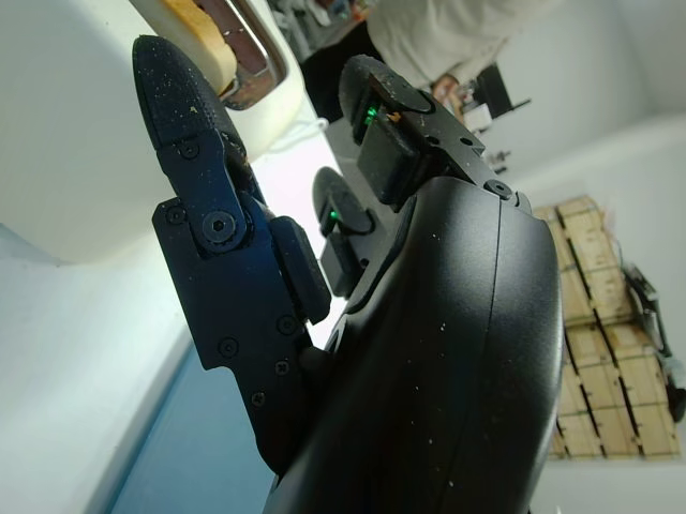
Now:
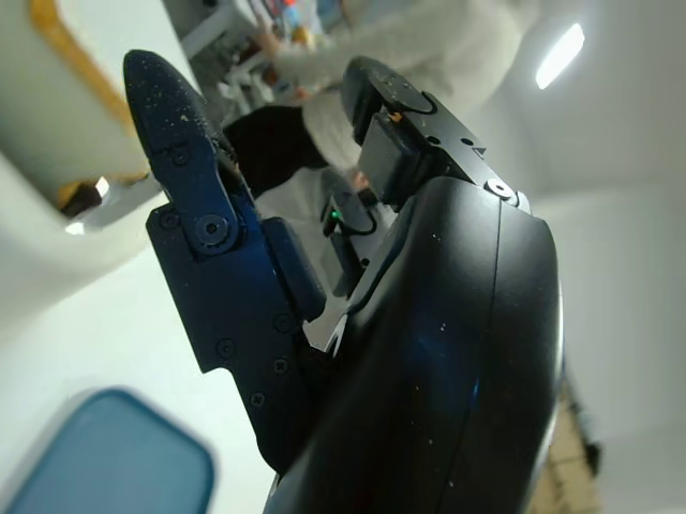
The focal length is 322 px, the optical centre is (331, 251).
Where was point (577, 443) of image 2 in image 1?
[659, 389]
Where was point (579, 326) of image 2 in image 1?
[678, 266]
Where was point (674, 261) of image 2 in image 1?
out of view
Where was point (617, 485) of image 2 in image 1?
out of view
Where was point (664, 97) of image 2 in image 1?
out of view
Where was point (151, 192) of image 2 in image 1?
[270, 83]
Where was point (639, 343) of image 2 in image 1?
out of view
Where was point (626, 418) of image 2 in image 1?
out of view
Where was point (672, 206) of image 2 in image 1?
out of view
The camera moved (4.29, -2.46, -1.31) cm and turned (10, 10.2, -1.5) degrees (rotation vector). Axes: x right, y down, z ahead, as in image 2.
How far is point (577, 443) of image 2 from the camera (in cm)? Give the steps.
In image 1: (659, 389)
Lens distortion: too large to triangulate
Depth ≈ 275.0 cm
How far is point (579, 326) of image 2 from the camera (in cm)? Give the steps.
In image 1: (678, 266)
Lens distortion: too large to triangulate
Depth ≈ 290.9 cm
